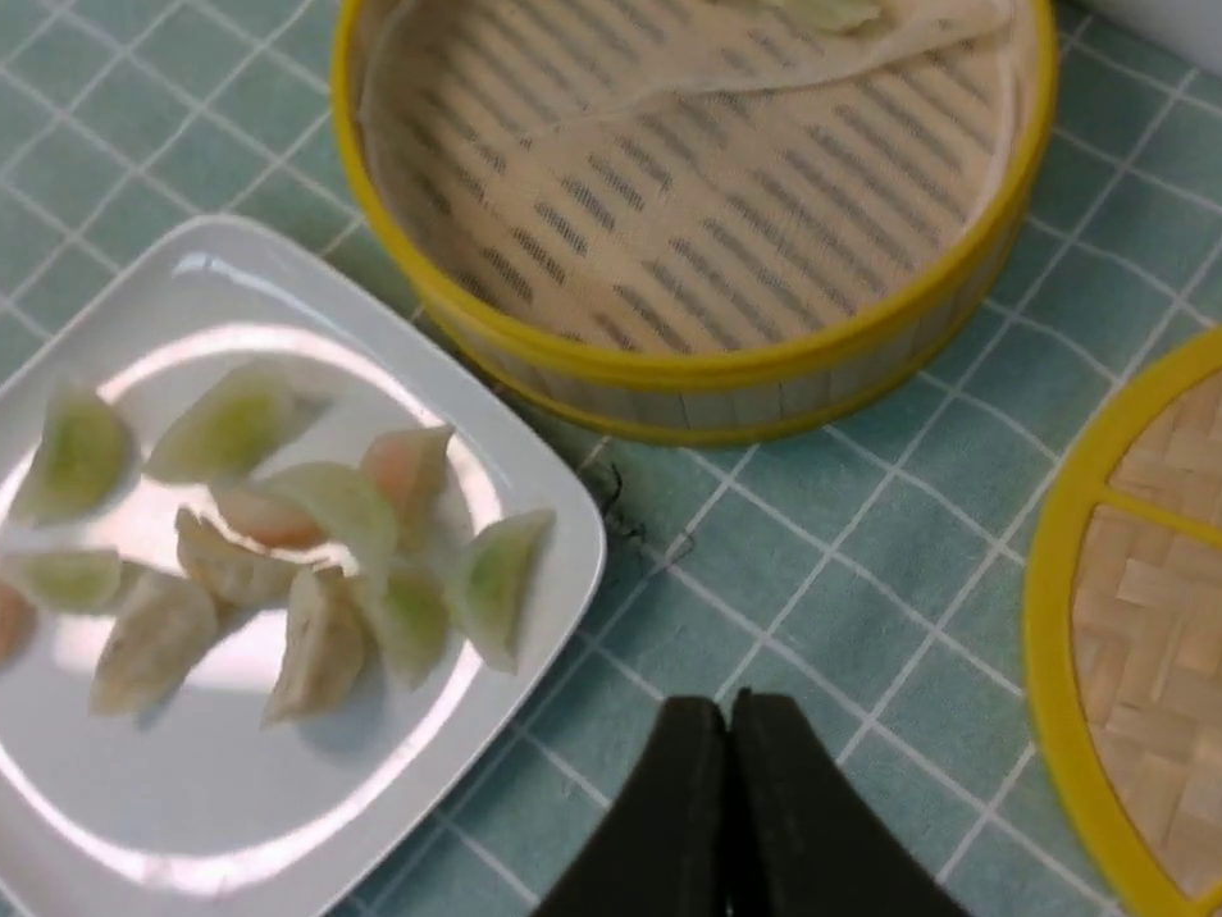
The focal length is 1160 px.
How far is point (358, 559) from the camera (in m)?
0.399
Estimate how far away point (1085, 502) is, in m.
0.404
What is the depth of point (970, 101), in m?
0.439
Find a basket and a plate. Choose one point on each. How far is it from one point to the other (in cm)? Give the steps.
Basket: pixel (716, 372), depth ≈ 37.5 cm
Plate: pixel (228, 793), depth ≈ 40.6 cm
Offset in the image plane ≈ 22.2 cm
Depth offset = 40.6 - 37.5 = 3.1 cm
Distance = √(offset in the image plane² + depth offset²) = √(22.2² + 3.1²) = 22.4 cm
